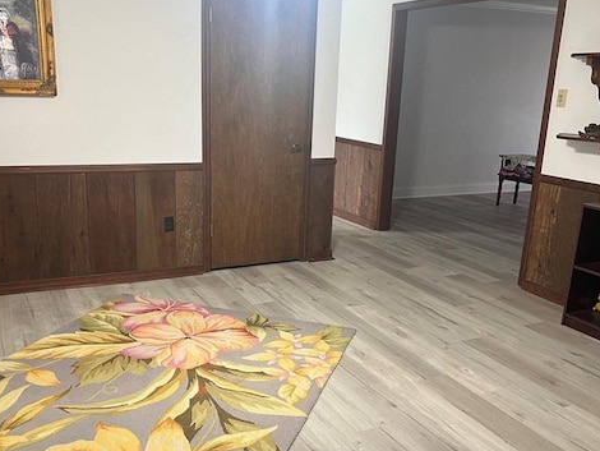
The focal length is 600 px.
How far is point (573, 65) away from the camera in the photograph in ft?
12.9

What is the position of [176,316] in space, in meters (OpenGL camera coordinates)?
(-0.76, -0.56, -3.63)

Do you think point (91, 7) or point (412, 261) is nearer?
point (91, 7)

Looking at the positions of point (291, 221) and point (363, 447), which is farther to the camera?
point (291, 221)

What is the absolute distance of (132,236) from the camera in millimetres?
4193

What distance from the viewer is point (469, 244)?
561 cm

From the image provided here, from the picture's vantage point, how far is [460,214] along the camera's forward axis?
6.90 metres

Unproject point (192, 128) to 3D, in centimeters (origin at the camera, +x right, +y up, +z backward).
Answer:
(-76, 68, -424)

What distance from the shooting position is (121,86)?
3964 millimetres

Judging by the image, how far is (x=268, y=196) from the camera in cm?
460

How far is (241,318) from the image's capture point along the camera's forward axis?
364 centimetres

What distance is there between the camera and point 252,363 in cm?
305

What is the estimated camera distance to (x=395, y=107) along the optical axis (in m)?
5.84

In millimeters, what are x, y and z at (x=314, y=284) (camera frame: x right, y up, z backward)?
(106, -429, -4359)

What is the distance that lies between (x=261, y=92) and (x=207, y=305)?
63.8 inches

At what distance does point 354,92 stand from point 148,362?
4148mm

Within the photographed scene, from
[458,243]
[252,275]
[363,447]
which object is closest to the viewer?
[363,447]

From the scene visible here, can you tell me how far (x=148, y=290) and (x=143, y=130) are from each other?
1093 mm

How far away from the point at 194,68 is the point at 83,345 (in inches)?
80.5

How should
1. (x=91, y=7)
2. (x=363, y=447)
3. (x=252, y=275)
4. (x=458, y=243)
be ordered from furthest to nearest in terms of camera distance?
(x=458, y=243), (x=252, y=275), (x=91, y=7), (x=363, y=447)

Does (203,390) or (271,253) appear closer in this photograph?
(203,390)

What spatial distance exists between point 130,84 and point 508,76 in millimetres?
5579

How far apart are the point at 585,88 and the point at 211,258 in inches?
108
